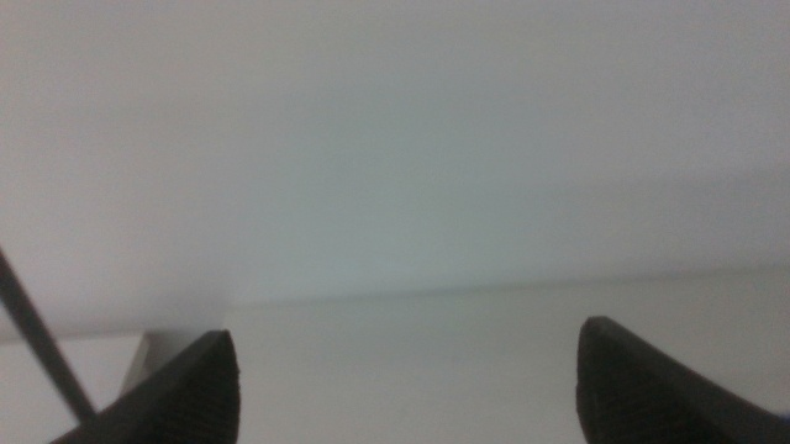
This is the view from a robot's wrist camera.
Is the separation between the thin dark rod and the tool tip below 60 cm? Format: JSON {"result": true}
